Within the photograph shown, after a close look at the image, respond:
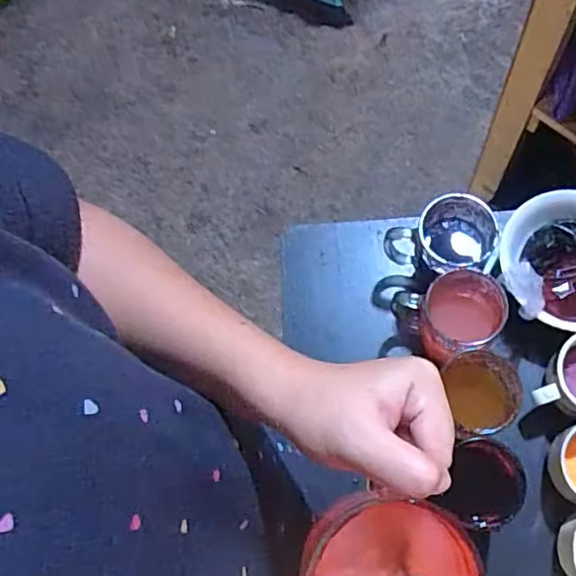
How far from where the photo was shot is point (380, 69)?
1.55 meters

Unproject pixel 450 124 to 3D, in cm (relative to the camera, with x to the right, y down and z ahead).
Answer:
(42.0, -41.1, 148.3)

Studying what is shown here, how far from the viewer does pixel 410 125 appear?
150.3 cm

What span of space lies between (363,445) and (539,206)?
449mm

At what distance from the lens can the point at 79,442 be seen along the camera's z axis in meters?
0.25

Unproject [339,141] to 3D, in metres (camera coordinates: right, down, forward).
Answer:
(0.144, -0.364, 1.515)

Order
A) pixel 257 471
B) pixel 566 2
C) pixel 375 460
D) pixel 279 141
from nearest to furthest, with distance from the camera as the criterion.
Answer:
pixel 375 460 → pixel 257 471 → pixel 566 2 → pixel 279 141

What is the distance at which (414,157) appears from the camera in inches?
58.78

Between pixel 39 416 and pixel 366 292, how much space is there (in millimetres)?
469

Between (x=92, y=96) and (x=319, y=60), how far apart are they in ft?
1.86

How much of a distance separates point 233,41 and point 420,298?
1.25 m

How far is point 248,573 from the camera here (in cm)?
35.3

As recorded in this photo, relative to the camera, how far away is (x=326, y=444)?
11.47 inches

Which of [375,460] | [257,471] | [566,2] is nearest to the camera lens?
[375,460]

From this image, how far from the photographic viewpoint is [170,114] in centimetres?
157.7

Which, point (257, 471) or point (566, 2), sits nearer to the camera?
point (257, 471)

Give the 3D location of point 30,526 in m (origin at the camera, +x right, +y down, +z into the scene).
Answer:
(-0.088, 0.085, 0.233)

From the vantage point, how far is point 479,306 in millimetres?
565

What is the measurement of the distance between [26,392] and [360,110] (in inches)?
55.05

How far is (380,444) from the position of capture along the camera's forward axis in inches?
10.92

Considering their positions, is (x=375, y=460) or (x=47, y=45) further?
(x=47, y=45)

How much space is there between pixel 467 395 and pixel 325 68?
1215 mm
